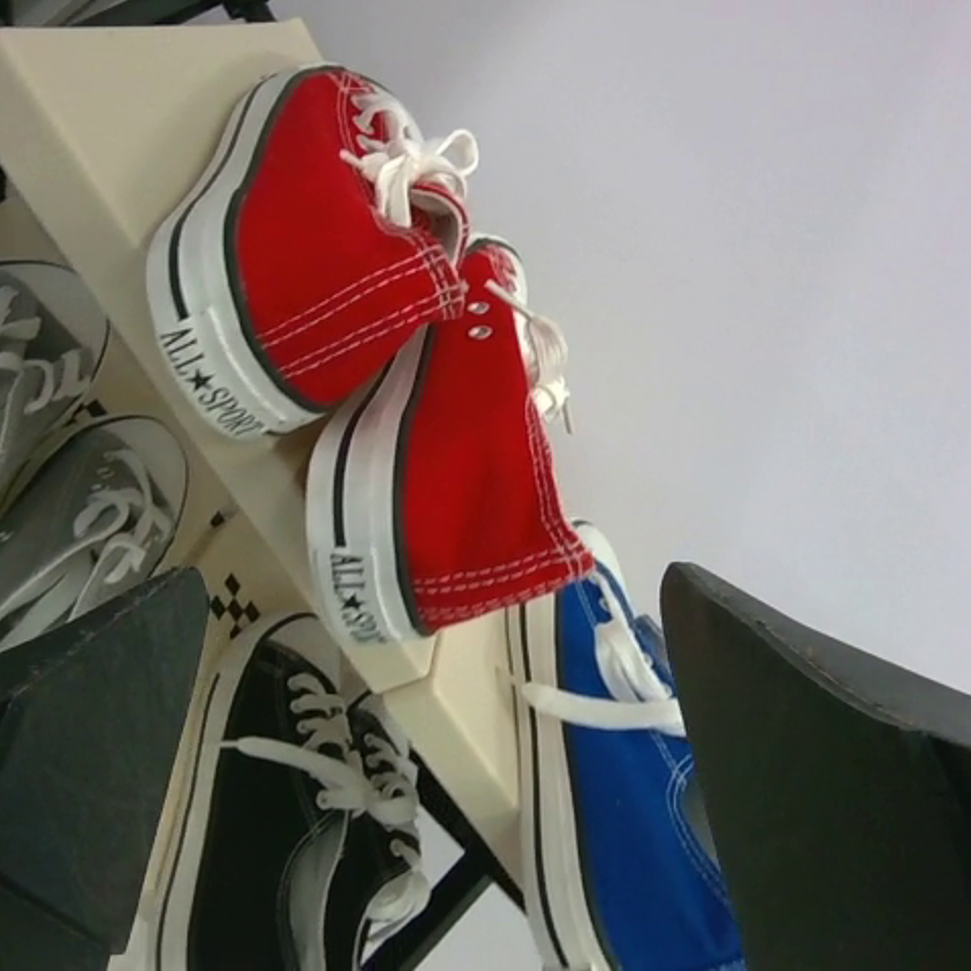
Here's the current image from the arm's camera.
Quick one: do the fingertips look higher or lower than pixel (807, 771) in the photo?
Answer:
higher
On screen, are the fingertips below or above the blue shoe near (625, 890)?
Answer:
above
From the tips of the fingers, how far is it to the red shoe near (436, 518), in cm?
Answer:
6.3
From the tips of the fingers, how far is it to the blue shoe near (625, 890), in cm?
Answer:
18.3
